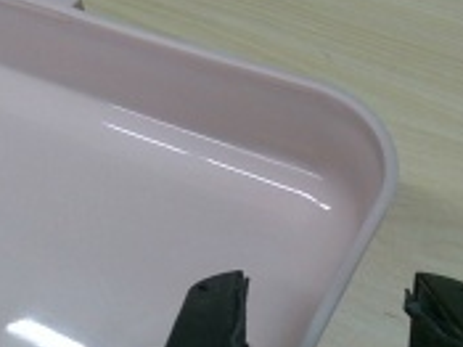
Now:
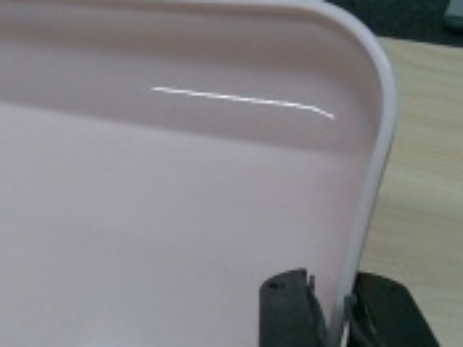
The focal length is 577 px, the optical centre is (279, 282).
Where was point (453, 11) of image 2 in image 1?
out of view
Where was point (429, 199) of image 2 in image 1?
[447, 123]
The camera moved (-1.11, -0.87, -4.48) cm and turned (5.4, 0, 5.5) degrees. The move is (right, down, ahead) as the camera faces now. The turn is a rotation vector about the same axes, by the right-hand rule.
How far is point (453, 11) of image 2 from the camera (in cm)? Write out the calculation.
Match in image 1: out of view, so can't triangulate
Depth: about 124.6 cm
